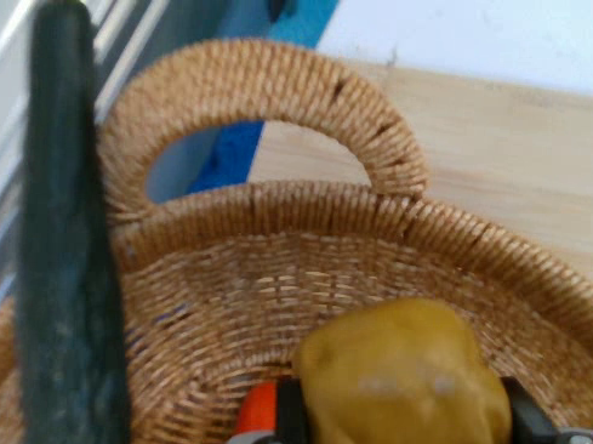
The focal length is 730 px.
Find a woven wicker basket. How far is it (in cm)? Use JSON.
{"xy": [234, 269], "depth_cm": 27.6}
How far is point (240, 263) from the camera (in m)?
0.27
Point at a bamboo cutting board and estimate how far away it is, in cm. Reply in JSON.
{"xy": [549, 164], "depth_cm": 30.8}
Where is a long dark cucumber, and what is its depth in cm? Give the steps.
Position in the image: (75, 405)
Endpoints: (17, 292), (118, 289)
Span in the image = √((118 - 17)² + (292 - 289)²) = 101 px
Real span ≈ 3.0 cm
Depth = focal length · real span / span in the image = 730 · 3.0 / 101 = 21.7 cm
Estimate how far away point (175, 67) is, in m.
0.21
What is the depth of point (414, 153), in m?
0.22
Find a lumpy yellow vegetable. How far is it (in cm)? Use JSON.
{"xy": [410, 413], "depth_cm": 15.1}
